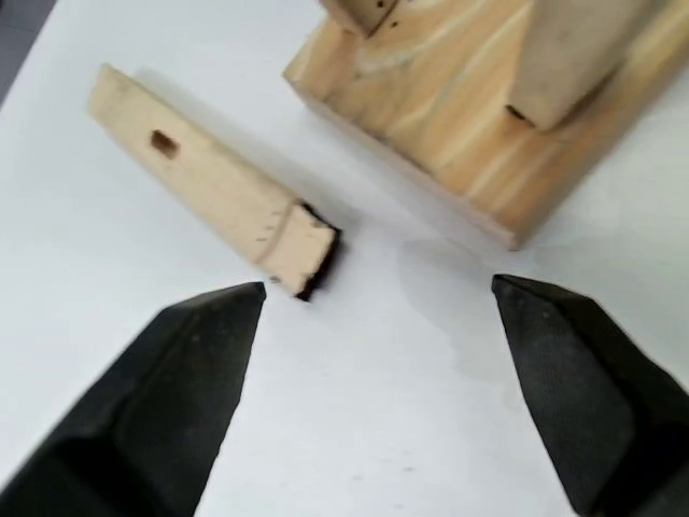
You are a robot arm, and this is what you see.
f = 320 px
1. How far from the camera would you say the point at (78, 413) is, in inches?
2.0
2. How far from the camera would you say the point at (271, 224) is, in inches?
6.3
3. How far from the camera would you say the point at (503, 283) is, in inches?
3.6
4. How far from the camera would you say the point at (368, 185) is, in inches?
6.5
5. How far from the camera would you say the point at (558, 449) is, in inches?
2.7
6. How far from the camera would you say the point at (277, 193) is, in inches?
6.3
